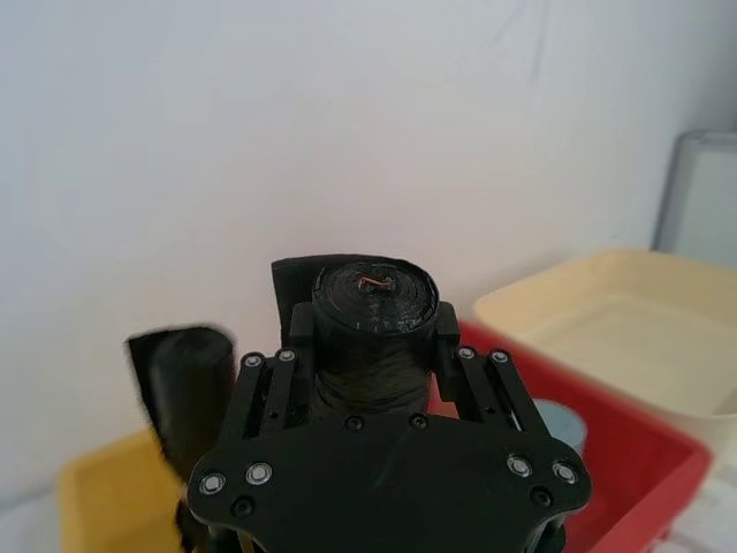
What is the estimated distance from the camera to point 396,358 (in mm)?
154

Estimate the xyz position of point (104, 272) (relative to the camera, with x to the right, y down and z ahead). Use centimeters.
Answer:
(-20.1, -0.7, 34.2)

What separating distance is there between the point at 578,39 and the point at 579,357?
401mm

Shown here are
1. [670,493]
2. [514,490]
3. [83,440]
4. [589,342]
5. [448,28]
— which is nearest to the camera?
[514,490]

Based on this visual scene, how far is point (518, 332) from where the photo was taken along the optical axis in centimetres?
55.6

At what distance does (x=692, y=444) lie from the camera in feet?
0.983

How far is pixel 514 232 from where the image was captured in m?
0.608

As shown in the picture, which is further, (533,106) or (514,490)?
(533,106)

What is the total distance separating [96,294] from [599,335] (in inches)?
21.76

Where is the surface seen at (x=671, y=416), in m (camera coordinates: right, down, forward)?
(0.217, 0.097, 0.323)

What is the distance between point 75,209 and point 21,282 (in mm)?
63

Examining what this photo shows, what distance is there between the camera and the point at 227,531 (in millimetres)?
93

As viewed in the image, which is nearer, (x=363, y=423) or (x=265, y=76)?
(x=363, y=423)

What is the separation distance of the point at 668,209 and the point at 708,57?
0.261 metres

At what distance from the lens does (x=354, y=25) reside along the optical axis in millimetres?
398

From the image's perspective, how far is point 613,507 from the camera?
334 millimetres

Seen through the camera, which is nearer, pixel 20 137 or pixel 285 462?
pixel 285 462

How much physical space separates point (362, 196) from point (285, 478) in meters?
0.378

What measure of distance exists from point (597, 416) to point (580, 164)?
427 millimetres

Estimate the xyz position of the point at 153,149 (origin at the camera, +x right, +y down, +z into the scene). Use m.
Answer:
(-0.161, -0.099, 0.337)

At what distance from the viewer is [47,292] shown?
12.81 inches

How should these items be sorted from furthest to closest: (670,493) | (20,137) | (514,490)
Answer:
(20,137), (670,493), (514,490)

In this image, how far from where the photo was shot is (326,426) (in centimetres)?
11.0
